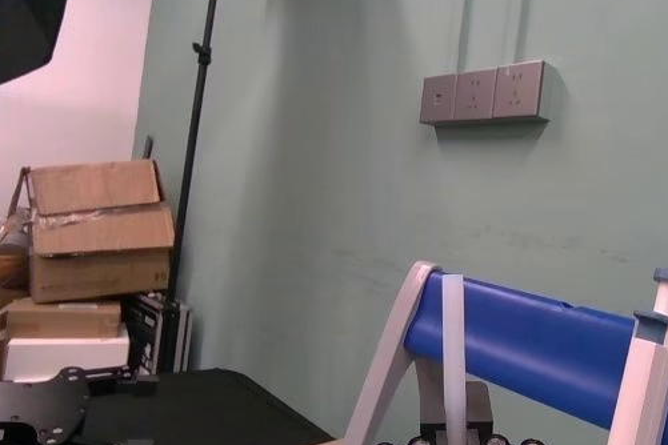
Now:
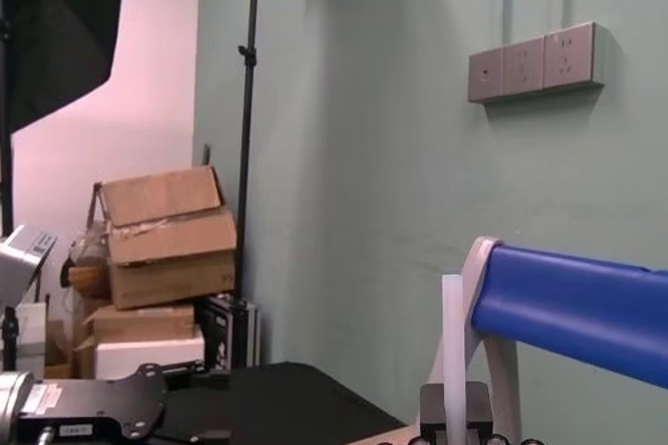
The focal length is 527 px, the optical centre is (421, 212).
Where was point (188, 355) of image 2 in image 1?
[110, 355]
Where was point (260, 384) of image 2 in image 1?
[187, 391]
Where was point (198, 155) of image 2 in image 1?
[139, 147]
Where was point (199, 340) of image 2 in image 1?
[123, 340]
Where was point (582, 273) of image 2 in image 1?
[510, 304]
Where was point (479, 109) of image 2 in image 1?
[430, 131]
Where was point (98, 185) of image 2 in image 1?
[25, 170]
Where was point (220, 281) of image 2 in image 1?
[152, 280]
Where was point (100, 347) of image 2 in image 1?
[12, 342]
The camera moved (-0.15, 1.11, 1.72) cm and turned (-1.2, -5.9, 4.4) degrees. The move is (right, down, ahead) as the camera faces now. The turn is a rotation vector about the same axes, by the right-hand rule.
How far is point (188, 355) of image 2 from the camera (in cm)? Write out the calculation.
Match in image 1: (110, 355)
Lens distortion: small
Corrected for the turn = (110, 355) rotated by (1.2, 5.9, -4.4) degrees = (191, 356)
Disparity in x = 191 - 188 = 3 px, too small to triangulate
Depth by eye ≈ 169.1 cm
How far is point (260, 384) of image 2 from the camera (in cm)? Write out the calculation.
Match in image 1: (187, 391)
Lens distortion: small
Corrected for the turn = (187, 391) rotated by (1.2, 5.9, -4.4) degrees = (264, 387)
Disparity in x = 264 - 260 = 4 px, too small to triangulate
Depth by eye ≈ 79.5 cm
